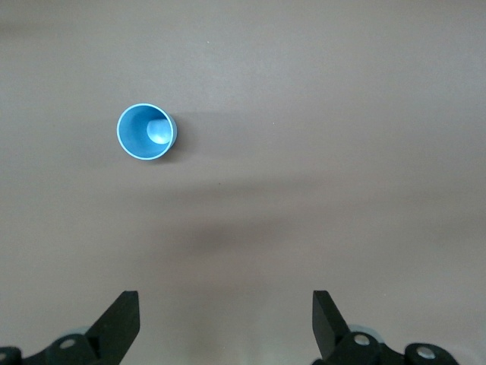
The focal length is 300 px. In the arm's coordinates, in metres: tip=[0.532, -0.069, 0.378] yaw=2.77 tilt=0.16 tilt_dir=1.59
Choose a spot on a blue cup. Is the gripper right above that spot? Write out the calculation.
Blue cup: at (146, 128)
Where the gripper would land: (226, 170)
Error right in the picture ≈ -0.137 m
Error up in the picture ≈ 0.079 m
Picture right, in the arm's axes = (cos(yaw), sin(yaw)) = (cos(2.77), sin(2.77)) = (-0.932, 0.363)
Picture up, in the arm's axes = (-sin(yaw), cos(yaw)) = (-0.363, -0.932)
Move = error right × picture right + error up × picture up = -0.137 × (-0.932, 0.363) + 0.079 × (-0.363, -0.932) = (0.099, -0.123) m
New position = tip + move = (0.532, -0.069) + (0.099, -0.123) = (0.631, -0.192) m
Distance to move = √(0.099² + (-0.123)²) = 0.158 m
Lined up (within 0.02 m)? 0.158 ≥ 0.02, so no
